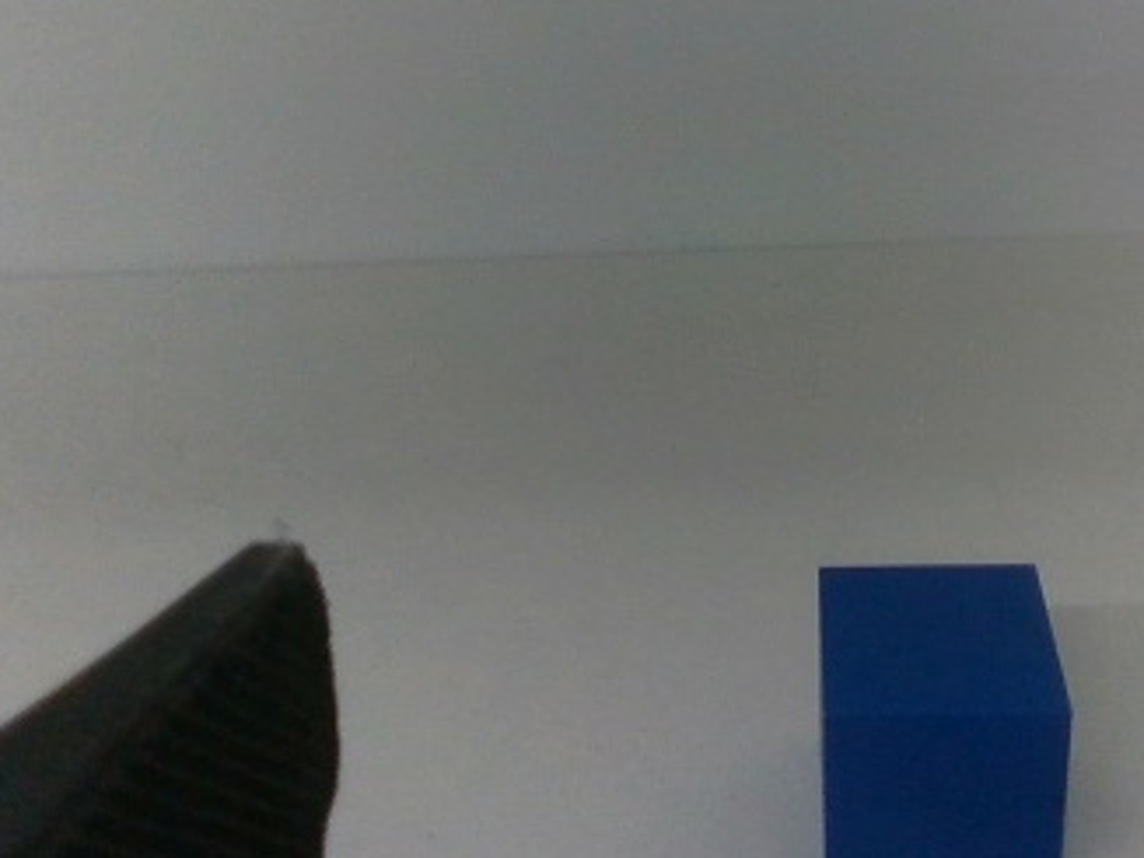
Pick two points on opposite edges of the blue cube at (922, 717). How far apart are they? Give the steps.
Real size ≈ 4.8 cm
Edges: (823, 717), (1068, 717)
Size in the image = 1068 − 823 = 245 px
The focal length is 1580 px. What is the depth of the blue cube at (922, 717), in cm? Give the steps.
Distance from the camera = focal length × real size ÷ size in the image = 1580 × 4.8 ÷ 245 = 31.0 cm
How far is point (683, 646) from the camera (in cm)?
42.4
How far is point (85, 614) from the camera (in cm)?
44.7
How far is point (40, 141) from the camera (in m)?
0.64
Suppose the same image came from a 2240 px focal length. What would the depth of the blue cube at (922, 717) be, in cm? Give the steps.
Distance from the camera = focal length × real size ÷ size in the image = 2240 × 4.8 ÷ 245 = 43.9 cm
